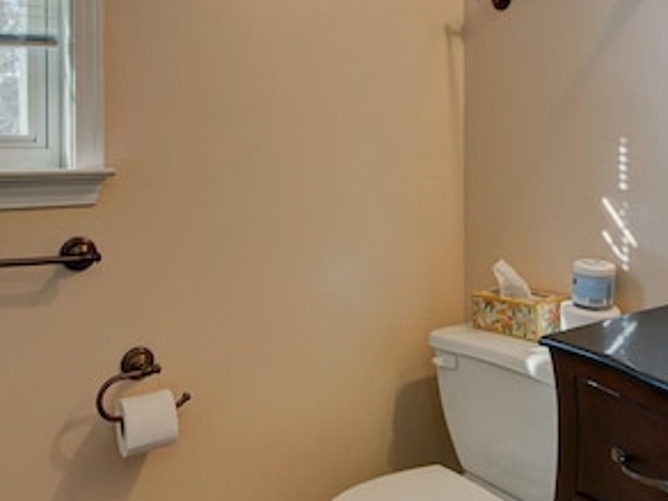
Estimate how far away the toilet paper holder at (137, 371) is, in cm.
155.5
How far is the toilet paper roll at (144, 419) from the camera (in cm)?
148.7
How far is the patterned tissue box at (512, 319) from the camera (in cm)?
175.2
